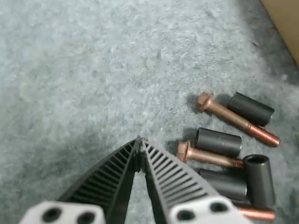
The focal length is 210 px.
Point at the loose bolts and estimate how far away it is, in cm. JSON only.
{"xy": [236, 119], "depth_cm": 17.6}
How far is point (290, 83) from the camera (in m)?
0.194
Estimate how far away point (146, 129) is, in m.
0.187
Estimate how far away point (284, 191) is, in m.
0.160
